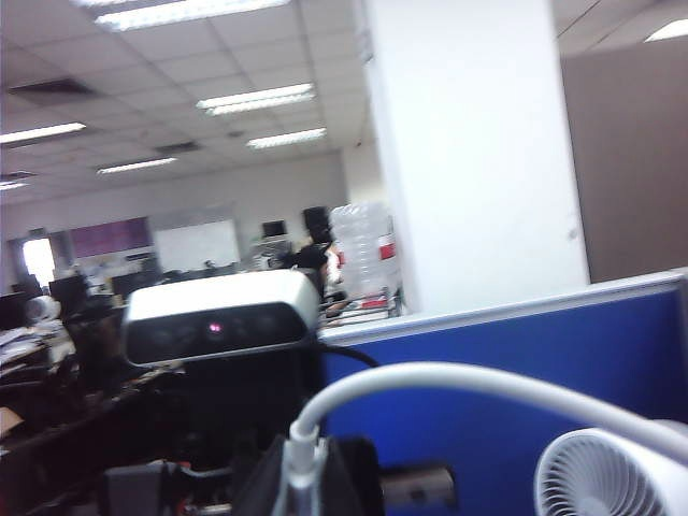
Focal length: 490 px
[request] Pick the nearer of pixel (497, 347) and pixel (486, 219).
[reply] pixel (497, 347)
[request] what is distance between pixel (496, 68) and pixel (543, 137)
[reply] 0.28 metres
[request] How far does the camera sit from pixel (486, 45)?
[reply] 1.67 metres
